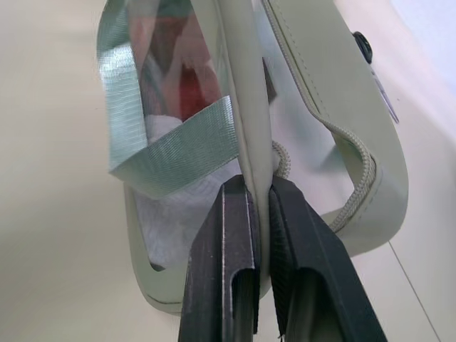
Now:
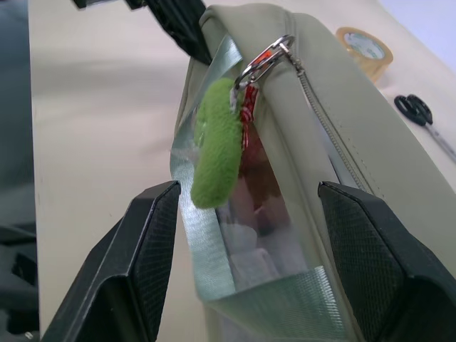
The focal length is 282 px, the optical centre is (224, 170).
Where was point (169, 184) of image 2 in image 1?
on the gripper
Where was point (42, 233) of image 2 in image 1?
out of view
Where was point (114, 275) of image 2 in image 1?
on the gripper
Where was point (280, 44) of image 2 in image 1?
out of view
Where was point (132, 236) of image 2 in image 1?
on the gripper
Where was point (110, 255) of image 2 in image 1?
on the gripper
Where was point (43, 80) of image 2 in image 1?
out of view
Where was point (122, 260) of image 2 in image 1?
on the gripper
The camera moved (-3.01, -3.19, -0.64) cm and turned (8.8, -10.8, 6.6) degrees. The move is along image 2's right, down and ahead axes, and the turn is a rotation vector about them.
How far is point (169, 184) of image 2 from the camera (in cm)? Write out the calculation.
Match in image 1: it moves with the camera, so can't triangulate
Depth by eye ≈ 9.3 cm
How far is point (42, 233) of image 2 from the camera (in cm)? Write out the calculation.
Match in image 1: out of view, so can't triangulate
Depth by eye ≈ 21.5 cm
